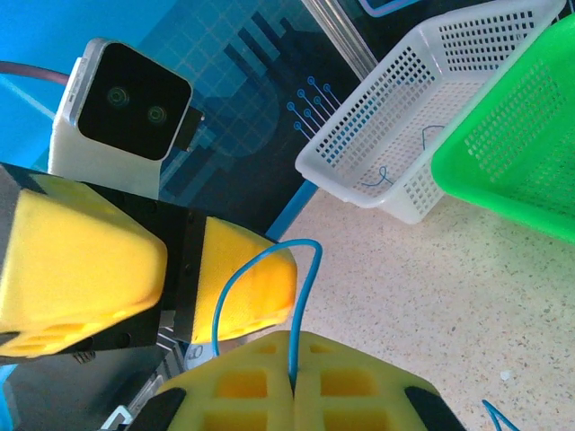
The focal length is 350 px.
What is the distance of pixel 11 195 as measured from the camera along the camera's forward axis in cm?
8.2

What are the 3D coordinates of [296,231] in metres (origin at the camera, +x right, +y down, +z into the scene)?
(0.016, 0.023, 0.678)

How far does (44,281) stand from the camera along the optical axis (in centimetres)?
7.8

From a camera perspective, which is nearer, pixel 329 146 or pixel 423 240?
pixel 423 240

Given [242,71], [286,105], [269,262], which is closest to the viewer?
[269,262]

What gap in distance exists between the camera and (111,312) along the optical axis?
0.265ft

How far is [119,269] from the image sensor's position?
0.081 m

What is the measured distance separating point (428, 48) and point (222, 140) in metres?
0.410

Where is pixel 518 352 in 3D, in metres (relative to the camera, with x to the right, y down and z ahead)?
(0.208, 0.121, 0.315)

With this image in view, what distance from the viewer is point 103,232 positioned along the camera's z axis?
3.19 inches

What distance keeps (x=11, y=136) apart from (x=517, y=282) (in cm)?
70.5

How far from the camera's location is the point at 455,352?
351mm

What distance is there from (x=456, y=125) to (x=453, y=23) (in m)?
0.269

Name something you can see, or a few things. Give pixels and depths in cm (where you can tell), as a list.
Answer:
- thin blue cable (308,279)
- white basket (431,108): 60.9 cm
- blue wire (382,174)

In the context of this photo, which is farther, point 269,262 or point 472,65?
point 472,65

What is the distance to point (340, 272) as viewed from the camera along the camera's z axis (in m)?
0.530

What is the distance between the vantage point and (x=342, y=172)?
2.095 ft

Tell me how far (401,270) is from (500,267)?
118mm
